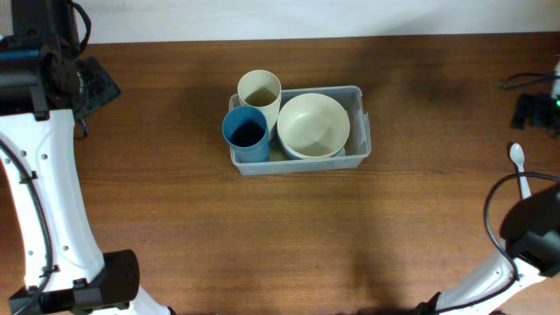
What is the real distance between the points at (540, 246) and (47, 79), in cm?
60.8
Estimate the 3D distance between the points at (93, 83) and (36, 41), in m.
0.135
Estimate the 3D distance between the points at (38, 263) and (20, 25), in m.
0.248
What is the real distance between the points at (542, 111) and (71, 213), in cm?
76.2
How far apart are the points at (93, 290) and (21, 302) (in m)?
0.071
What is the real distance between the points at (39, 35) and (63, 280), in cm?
25.6
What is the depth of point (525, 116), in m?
0.737
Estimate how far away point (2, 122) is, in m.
0.372
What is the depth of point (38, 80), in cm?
36.7
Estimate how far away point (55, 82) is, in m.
0.382
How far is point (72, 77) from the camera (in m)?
0.414
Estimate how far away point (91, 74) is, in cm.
55.5
